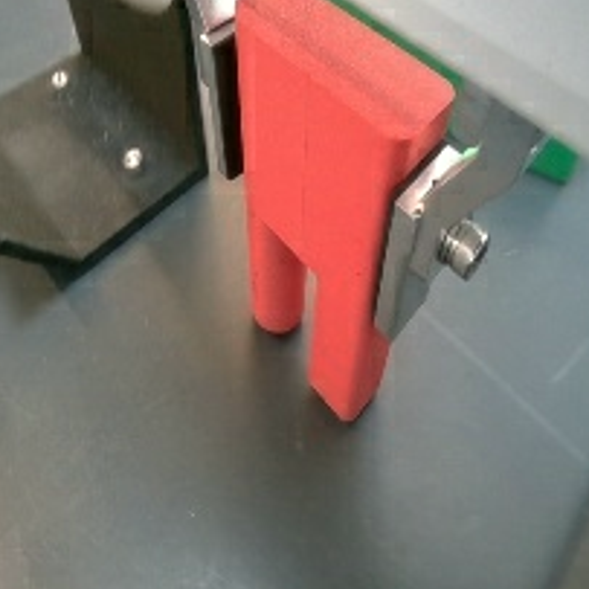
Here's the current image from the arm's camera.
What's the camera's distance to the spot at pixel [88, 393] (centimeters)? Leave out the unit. 18.4
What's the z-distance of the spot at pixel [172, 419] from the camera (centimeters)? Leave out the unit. 18.0
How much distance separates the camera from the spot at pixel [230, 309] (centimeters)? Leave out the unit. 20.6
